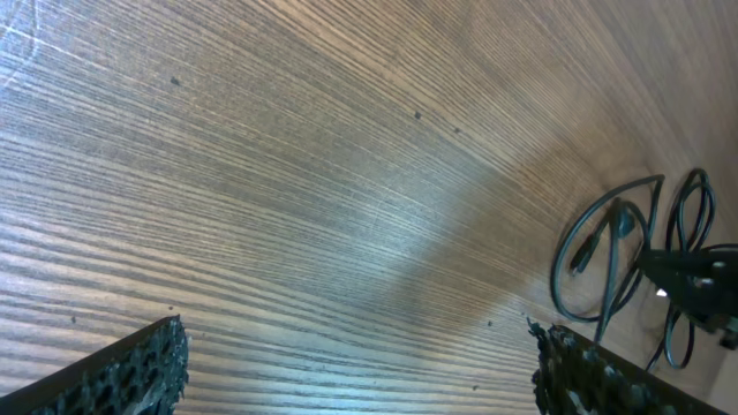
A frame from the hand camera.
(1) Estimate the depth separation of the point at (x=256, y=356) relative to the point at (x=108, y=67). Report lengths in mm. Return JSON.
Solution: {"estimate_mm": 60}
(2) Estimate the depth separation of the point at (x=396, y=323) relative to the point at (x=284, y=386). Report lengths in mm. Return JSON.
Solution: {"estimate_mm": 35}
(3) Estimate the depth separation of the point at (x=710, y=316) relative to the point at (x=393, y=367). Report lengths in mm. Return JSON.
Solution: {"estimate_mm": 84}
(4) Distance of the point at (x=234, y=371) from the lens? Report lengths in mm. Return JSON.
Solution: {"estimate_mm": 199}
